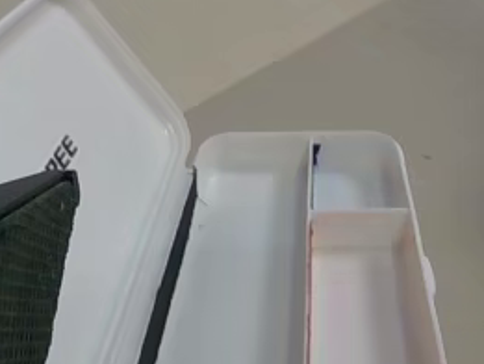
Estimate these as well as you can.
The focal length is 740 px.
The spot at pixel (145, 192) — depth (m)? Approx. 0.262 m.
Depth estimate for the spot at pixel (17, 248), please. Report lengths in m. Approx. 0.081 m.
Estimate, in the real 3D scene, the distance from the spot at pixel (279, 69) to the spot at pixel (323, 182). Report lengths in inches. Approx. 5.1 in.
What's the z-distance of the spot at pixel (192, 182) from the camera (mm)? Approx. 296 mm.
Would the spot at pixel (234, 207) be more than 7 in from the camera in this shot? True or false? True.
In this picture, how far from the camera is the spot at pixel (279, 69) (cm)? Approx. 41.4 cm.
